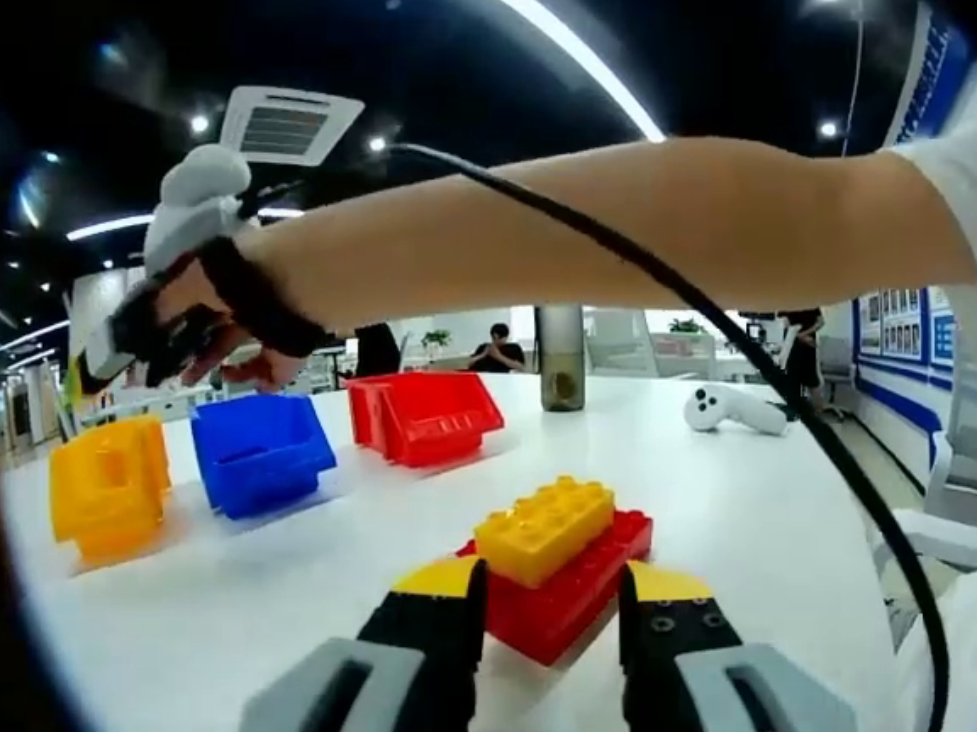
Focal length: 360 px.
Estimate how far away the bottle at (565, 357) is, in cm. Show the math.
Actual size ≈ 7.2 cm
Edge pixels: (538, 359), (584, 357)
Size in the image = √((584 - 538)² + (359 - 357)²) = 46 px
Distance = focal length × actual size / size in the image = 360 × 7.2 / 46 = 56.3 cm
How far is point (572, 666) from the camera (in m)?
0.101
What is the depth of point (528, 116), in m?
2.318
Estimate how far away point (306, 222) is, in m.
0.110
